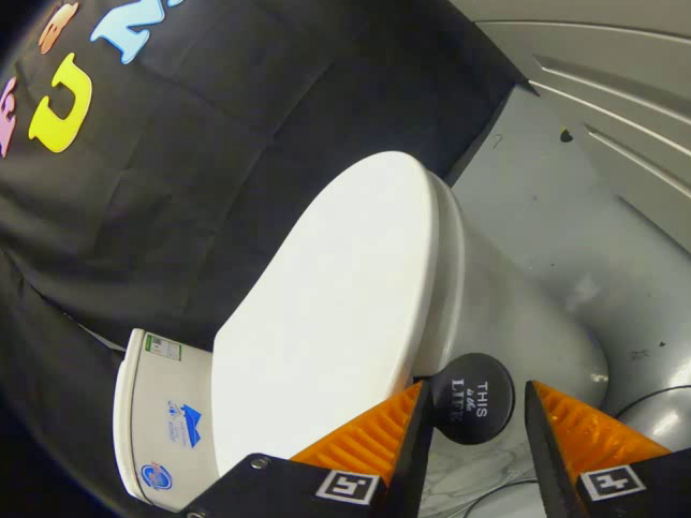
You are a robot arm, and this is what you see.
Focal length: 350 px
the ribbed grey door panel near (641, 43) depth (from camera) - 0.102 m
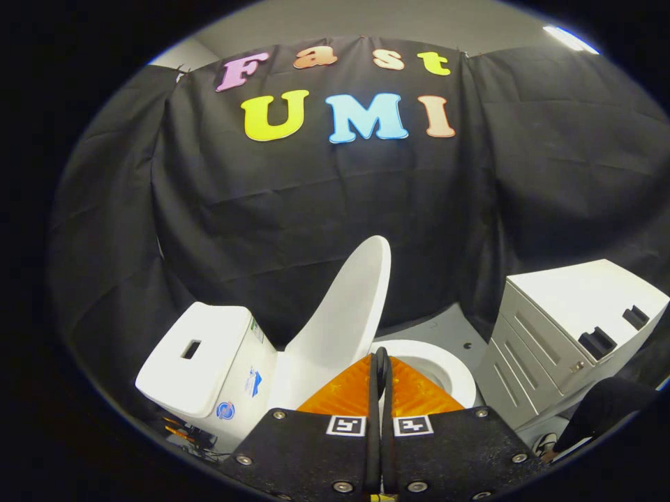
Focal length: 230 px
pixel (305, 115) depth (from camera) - 0.896 m
